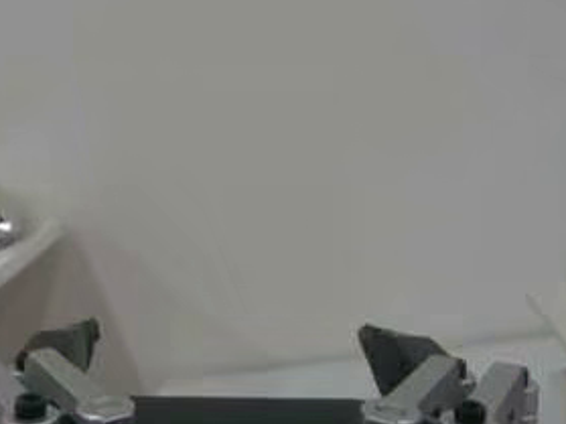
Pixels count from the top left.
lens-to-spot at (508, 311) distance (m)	0.735
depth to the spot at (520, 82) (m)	0.675
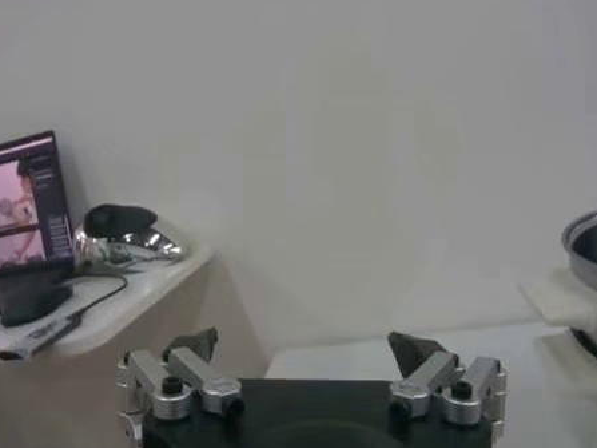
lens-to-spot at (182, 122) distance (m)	0.730
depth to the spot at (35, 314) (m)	0.526
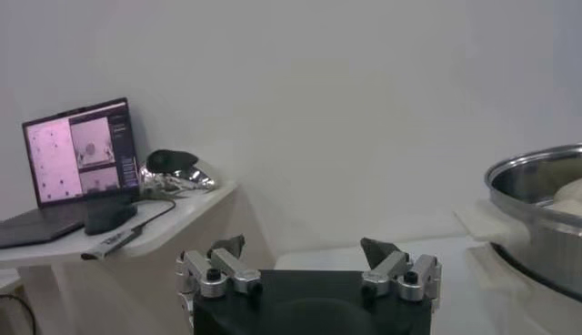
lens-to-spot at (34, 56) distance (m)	0.788
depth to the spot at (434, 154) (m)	0.649
